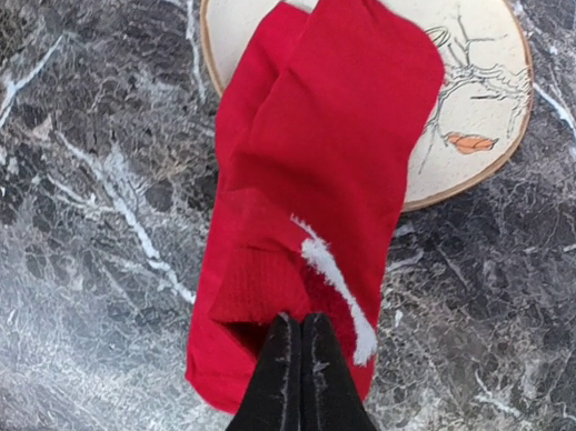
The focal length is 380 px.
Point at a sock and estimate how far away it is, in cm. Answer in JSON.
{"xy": [318, 169], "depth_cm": 16.4}
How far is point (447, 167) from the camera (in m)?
0.194
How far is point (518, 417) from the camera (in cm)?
20.5
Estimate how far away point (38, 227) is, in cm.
18.1
